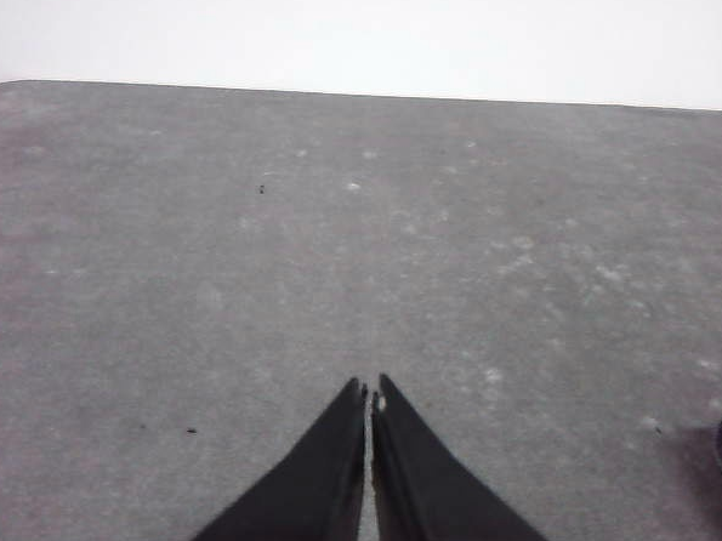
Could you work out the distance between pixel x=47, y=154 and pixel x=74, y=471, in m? Approximately 0.364 meters
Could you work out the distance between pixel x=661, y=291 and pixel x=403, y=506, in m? Approximately 0.349 meters
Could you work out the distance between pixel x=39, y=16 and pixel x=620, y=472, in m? Approximately 0.740 meters
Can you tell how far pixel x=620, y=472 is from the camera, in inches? Approximately 9.7 inches
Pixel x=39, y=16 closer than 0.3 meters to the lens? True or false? False
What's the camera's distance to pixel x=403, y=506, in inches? Approximately 3.1 inches
